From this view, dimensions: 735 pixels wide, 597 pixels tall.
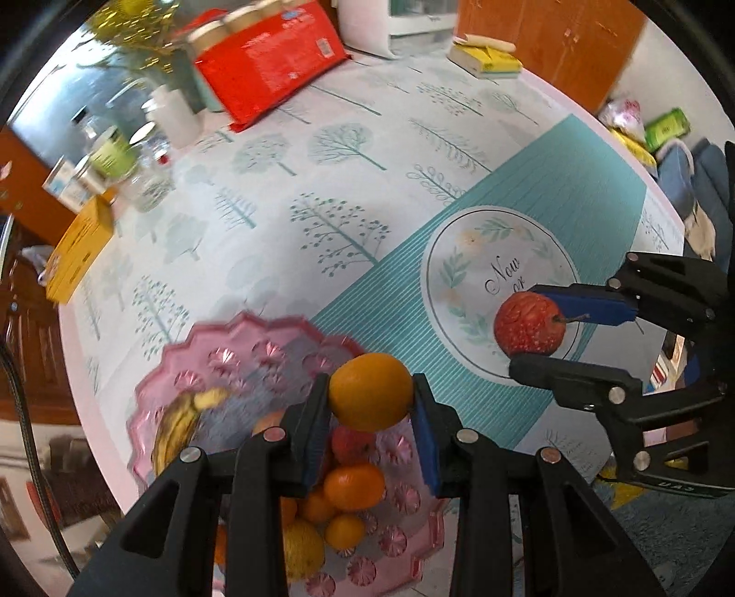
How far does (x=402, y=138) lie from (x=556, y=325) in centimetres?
34.0

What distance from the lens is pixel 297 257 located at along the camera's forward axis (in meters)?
0.29

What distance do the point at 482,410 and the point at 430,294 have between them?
124mm

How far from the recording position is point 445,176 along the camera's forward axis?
1.029ft

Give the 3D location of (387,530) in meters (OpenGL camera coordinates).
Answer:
(0.017, -0.178, -0.179)

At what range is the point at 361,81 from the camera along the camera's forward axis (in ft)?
1.27

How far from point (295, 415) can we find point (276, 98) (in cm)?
47.1

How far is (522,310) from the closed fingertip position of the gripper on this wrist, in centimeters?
7.8

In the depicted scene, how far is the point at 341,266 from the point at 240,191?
18.0 centimetres

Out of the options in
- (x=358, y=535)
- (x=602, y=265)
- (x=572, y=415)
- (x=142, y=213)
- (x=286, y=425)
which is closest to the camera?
(x=286, y=425)

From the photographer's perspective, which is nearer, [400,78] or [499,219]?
[499,219]

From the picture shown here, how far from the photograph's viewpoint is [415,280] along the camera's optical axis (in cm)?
27.6

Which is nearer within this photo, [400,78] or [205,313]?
[205,313]

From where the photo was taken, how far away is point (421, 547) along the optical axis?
5.92 inches

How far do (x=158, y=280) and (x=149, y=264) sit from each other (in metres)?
0.04

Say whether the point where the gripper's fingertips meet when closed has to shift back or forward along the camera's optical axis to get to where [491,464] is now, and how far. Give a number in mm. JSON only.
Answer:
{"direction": "back", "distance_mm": 67}

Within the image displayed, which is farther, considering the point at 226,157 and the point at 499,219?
the point at 226,157

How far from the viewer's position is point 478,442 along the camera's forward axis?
0.238 feet

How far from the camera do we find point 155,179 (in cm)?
30.4

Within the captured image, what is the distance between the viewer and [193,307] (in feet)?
0.90

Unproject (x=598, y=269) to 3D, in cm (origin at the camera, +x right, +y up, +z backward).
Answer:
(30.6, 5.6, -27.6)

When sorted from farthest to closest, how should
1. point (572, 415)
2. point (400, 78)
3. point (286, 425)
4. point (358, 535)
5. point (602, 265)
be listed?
point (400, 78)
point (602, 265)
point (572, 415)
point (358, 535)
point (286, 425)

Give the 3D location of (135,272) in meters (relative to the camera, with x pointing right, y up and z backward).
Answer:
(-0.320, 0.054, -0.293)

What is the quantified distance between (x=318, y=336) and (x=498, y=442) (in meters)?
0.20

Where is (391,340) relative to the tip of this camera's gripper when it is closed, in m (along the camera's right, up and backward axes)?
(0.024, 0.008, -0.130)

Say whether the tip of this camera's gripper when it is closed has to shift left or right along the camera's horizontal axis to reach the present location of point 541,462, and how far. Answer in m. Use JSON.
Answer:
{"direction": "right", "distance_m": 0.050}

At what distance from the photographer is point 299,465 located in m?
0.07
